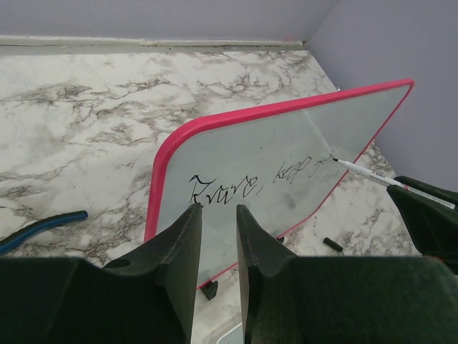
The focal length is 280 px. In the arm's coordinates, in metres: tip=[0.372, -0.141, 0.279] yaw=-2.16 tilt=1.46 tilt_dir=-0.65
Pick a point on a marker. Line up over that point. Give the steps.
Marker: at (371, 174)
Going straight down, the gripper lands at: (134, 292)
Error right in the image ≈ 0.203 m
Error up in the image ≈ 0.105 m
Image right, in the arm's axes = (cos(yaw), sin(yaw)) = (cos(-2.16), sin(-2.16)) = (-0.556, -0.831)
Image up, in the arm's axes = (-sin(yaw), cos(yaw)) = (0.831, -0.556)
Move = error right * image right + error up * image up = 0.203 * (-0.556, -0.831) + 0.105 * (0.831, -0.556) = (-0.026, -0.227) m
Target = tip + move = (0.372, -0.141) + (-0.026, -0.227) = (0.346, -0.368) m
Distance to move = sqrt((-0.026)^2 + (-0.227)^2) = 0.228 m
Already lined up (within 0.02 m)? 0.228 >= 0.02, so no
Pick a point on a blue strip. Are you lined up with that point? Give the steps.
Blue strip: at (44, 226)
Going straight down, the gripper lands at: (134, 292)
Error right in the image ≈ -0.117 m
Error up in the image ≈ 0.061 m
Image right, in the arm's axes = (cos(yaw), sin(yaw)) = (cos(-2.16), sin(-2.16)) = (-0.556, -0.831)
Image up, in the arm's axes = (-sin(yaw), cos(yaw)) = (0.831, -0.556)
Move = error right * image right + error up * image up = -0.117 * (-0.556, -0.831) + 0.061 * (0.831, -0.556) = (0.116, 0.063) m
Target = tip + move = (0.372, -0.141) + (0.116, 0.063) = (0.488, -0.078) m
Distance to move = sqrt(0.116^2 + 0.063^2) = 0.132 m
Lined up (within 0.02 m)? 0.132 >= 0.02, so no
